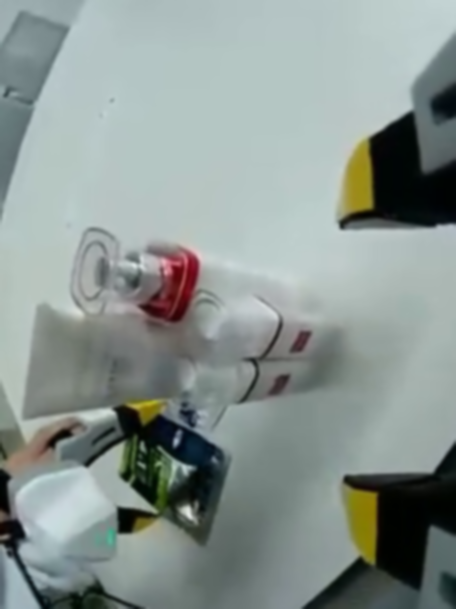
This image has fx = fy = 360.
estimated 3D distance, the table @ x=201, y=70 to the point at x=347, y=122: 0.218 m
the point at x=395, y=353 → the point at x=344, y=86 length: 0.215 m
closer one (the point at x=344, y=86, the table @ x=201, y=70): the point at x=344, y=86
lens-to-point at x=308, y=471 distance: 0.247 m
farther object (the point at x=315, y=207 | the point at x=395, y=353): the point at x=315, y=207
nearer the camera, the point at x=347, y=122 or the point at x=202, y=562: the point at x=347, y=122
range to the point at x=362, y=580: 0.203 m
